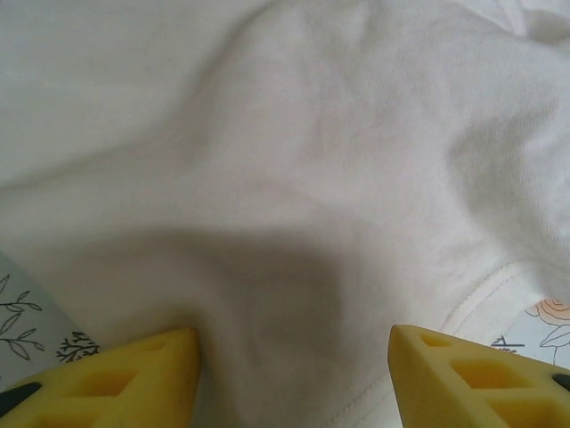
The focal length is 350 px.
Looking through the camera, the point at x=202, y=154 is about 10.1 centimeters away.
The distance from the camera to the point at x=251, y=123 comes out to 10.6 centimeters.
Between the point at x=380, y=139 and the point at x=91, y=78, the greater distance from the camera belongs to the point at x=380, y=139.
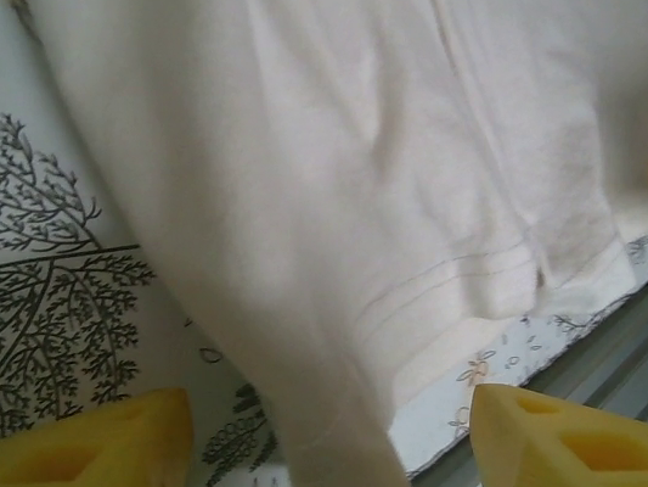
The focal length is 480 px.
Looking through the camera, the point at x=29, y=393 is about 8.6 centimeters away.
The distance from the camera to the point at x=448, y=80 comes out to 14.3 centimeters.
Between the point at x=637, y=229 and the point at x=409, y=178, the greater distance from the camera belongs to the point at x=637, y=229.
